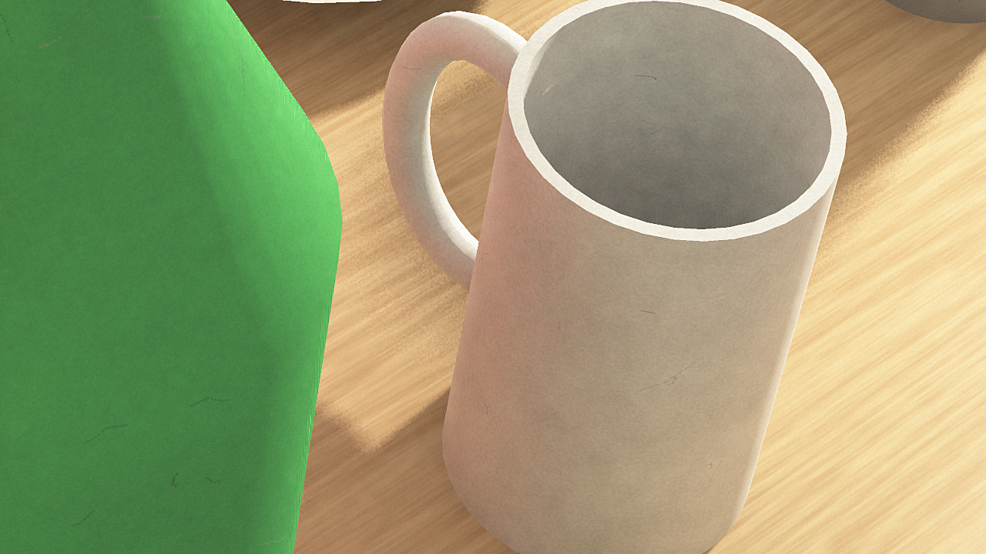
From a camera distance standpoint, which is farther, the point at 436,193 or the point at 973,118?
the point at 973,118

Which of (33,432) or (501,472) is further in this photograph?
(501,472)

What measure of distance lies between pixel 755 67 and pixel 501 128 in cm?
5.7

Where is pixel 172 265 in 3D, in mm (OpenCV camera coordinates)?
(-44, -2, 571)

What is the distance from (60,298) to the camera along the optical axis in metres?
0.566

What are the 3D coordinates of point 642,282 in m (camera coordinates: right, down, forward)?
(0.029, 0.001, 0.795)

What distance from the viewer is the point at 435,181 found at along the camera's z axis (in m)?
0.880

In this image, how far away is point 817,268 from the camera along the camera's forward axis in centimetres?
92.9

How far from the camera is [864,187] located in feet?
3.110

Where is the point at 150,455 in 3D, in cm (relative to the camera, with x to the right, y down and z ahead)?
(-4.8, 2.5, 58.2)

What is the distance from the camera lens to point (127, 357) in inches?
22.52

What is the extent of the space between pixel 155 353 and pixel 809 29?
1.406ft

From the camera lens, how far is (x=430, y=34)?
2.769 feet

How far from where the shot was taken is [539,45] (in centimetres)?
81.4

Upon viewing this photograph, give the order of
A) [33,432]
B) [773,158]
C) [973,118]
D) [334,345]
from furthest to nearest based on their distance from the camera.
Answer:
[973,118], [334,345], [773,158], [33,432]

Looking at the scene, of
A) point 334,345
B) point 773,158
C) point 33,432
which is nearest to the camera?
point 33,432

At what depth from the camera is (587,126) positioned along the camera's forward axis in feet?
2.791

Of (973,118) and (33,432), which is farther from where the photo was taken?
(973,118)

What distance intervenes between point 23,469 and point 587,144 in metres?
0.295

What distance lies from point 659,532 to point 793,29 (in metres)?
0.169

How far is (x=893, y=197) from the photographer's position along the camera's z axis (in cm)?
94.7

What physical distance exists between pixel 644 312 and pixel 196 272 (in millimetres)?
239

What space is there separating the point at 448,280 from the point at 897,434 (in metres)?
0.103
